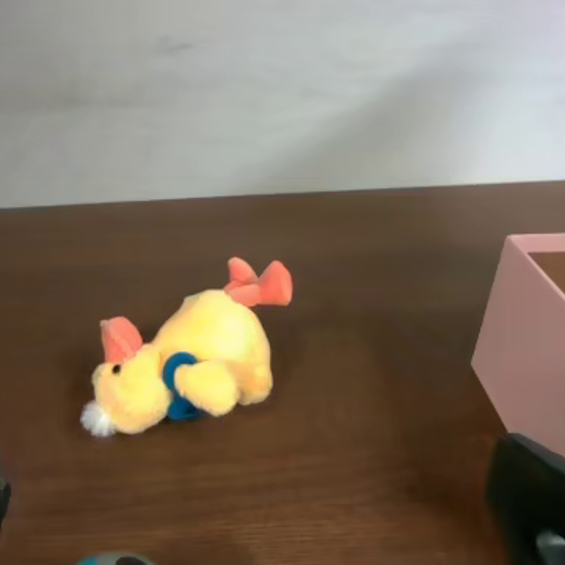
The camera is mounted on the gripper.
**In the camera image, which side of the yellow plush duck, left or right, is the one nearer the gripper?**
right

**For the yellow plush duck to switch to the other side of the gripper, must it move right or left in the camera's view?**
right

